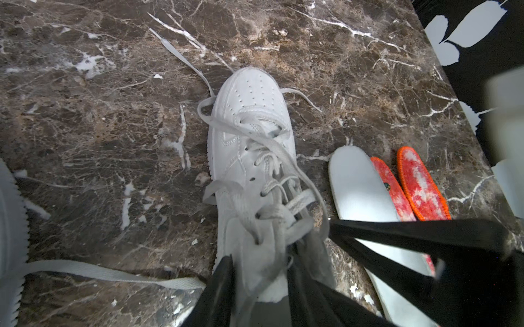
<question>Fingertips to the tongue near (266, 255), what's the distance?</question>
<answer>0.018 meters.</answer>
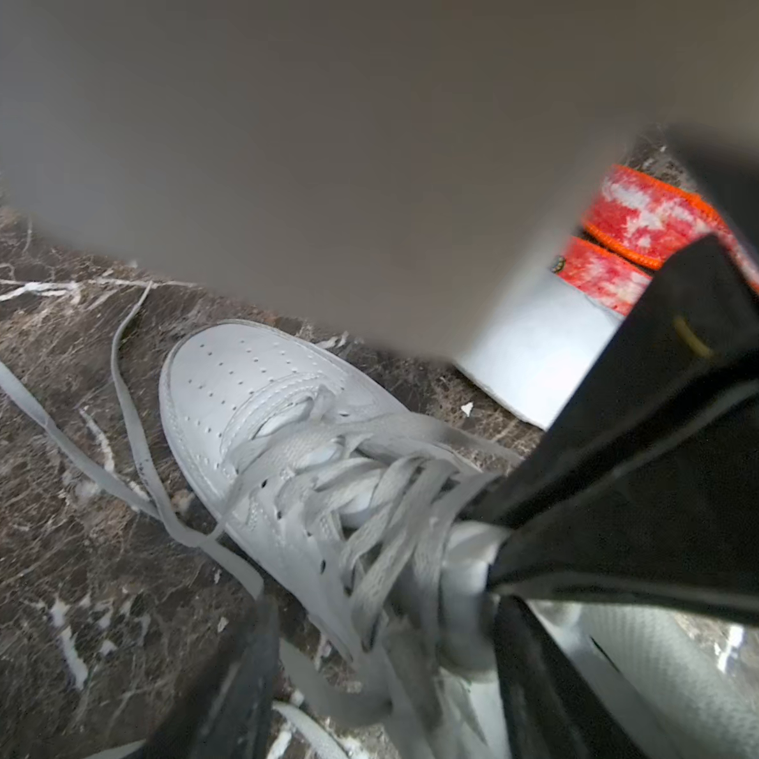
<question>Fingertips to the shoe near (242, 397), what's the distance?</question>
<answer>0.112 meters.</answer>
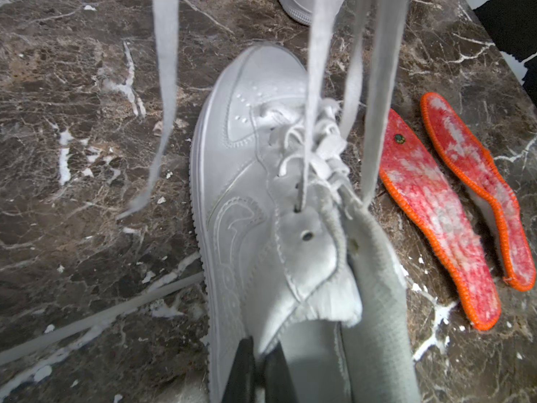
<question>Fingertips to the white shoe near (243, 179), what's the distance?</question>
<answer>0.079 meters.</answer>
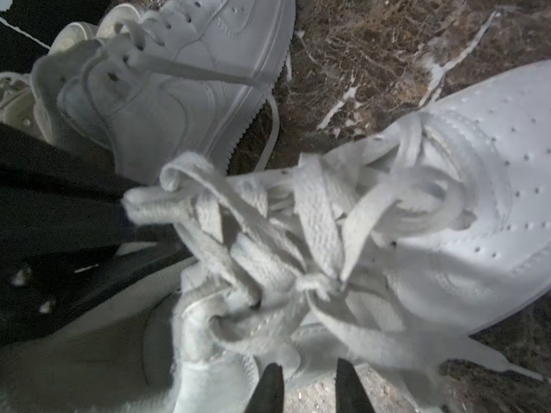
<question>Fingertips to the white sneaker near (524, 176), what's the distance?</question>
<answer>0.104 meters.</answer>
